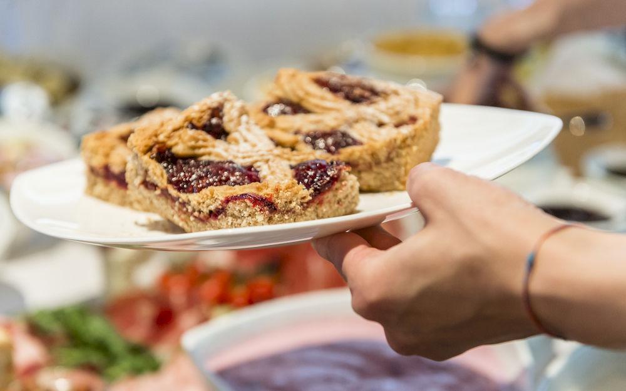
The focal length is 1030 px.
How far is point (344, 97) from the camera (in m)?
0.663
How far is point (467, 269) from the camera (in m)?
0.509
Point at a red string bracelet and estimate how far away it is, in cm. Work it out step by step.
Location: (529, 273)
Opposite edges: (535, 326), (550, 229)
Apparent size = √((550 − 535)² + (326 − 229)²) = 98 px
Real size ≈ 4.8 cm
Depth = focal length × real size / apparent size = 1030 × 4.8 / 98 = 50.4 cm
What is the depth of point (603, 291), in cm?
49.1
